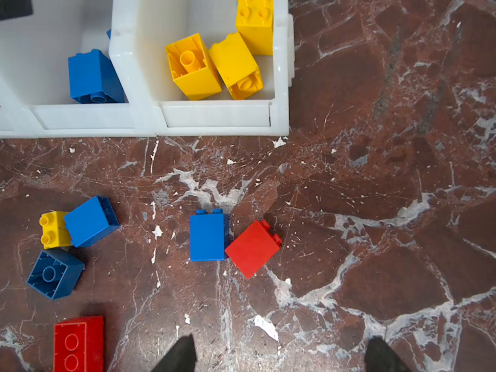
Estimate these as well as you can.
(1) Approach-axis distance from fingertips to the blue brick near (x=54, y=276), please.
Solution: About 12.3 cm, forward only.
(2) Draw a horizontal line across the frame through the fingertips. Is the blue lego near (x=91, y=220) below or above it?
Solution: The blue lego near (x=91, y=220) appears above the fingertips in the frame.
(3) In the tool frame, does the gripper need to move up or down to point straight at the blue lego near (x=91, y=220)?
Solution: The gripper should go down.
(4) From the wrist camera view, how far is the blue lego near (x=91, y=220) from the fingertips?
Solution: That's about 23.8 cm.
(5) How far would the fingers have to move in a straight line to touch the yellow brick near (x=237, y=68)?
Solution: The yellow brick near (x=237, y=68) is 20.7 cm away.
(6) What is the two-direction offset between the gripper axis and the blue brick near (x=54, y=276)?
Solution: Go 20.8 cm left and 8.3 cm down.
